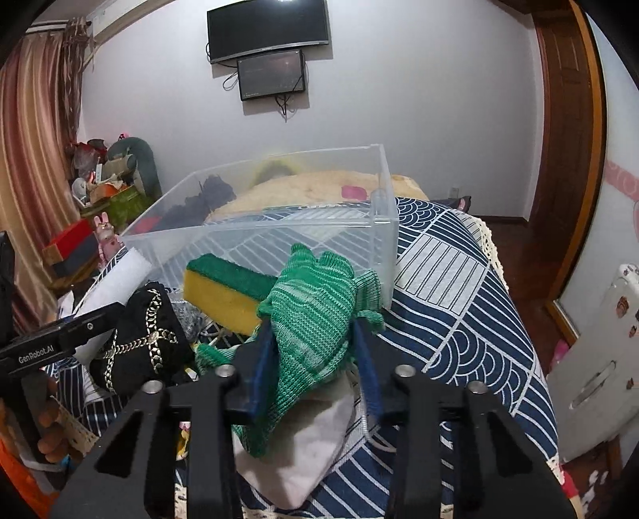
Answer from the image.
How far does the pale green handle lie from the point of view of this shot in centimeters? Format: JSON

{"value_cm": null}

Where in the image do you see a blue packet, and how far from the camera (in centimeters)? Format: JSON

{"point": null, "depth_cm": null}

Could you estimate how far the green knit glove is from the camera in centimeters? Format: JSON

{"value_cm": 10.7}

